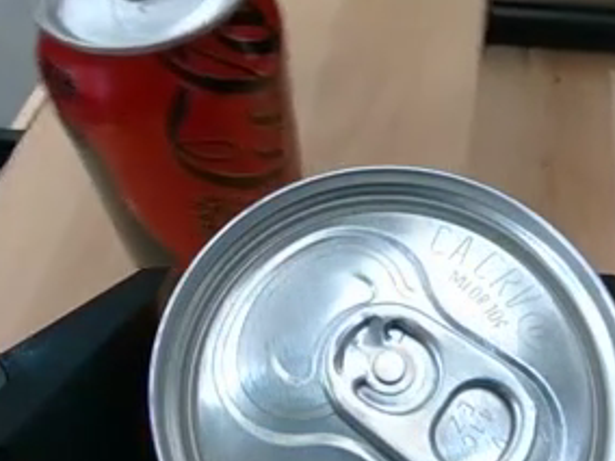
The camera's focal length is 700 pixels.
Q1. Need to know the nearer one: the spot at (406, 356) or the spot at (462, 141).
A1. The spot at (406, 356) is nearer.

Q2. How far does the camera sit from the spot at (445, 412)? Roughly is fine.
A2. Approximately 0.08m.

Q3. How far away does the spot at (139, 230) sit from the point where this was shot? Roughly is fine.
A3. It's 0.21m away.

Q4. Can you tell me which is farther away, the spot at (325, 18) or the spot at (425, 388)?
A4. Farther: the spot at (325, 18)

